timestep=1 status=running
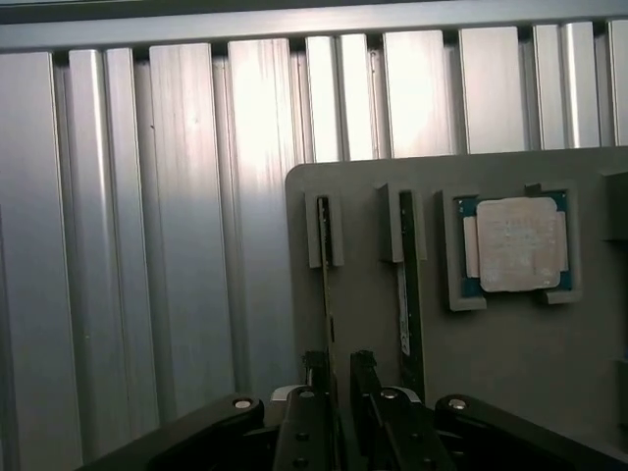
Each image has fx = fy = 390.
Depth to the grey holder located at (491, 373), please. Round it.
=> 0.19 metres
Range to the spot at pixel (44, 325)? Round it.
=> 0.19 metres
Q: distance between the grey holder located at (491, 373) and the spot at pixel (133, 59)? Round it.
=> 0.24 metres
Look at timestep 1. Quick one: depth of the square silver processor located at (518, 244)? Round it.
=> 0.18 metres
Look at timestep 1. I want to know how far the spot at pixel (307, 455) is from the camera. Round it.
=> 0.08 metres
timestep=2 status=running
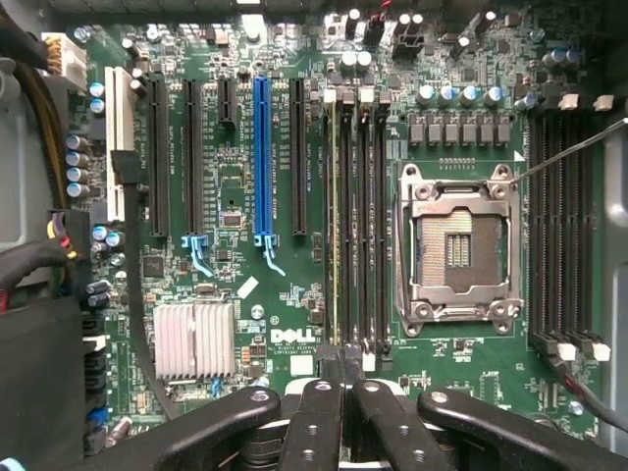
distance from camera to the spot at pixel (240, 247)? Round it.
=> 0.23 metres
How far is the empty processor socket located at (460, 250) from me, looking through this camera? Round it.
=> 0.23 metres
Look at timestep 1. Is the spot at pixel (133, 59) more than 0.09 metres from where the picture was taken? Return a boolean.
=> True
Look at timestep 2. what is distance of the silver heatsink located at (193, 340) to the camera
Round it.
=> 0.22 metres
